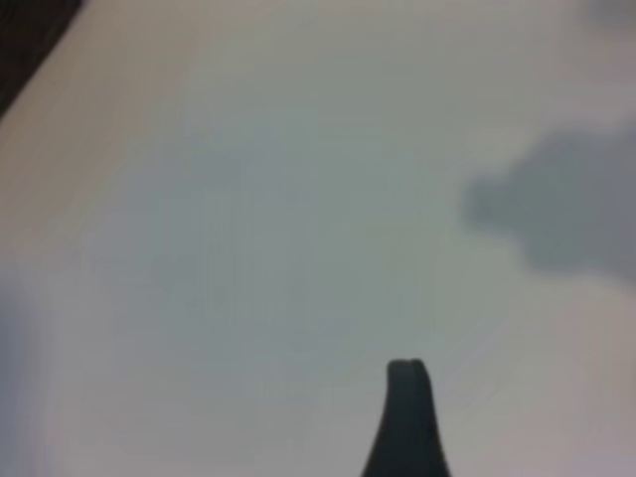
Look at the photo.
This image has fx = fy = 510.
Prompt: Checking: how far is the surface at x=241, y=252 from my camera right now?
Response: Roughly 34.1 cm from the viewpoint.

Prompt: Determine the distance from the surface at x=158, y=437 to the surface at x=372, y=186.
Response: Around 20.9 cm, point to point.

Prompt: For this image, is the surface at x=158, y=437 less than 20 cm away from the camera?
Response: Nope

Prompt: How far from the camera would you say the surface at x=372, y=186 is?
Response: Around 32.8 cm.

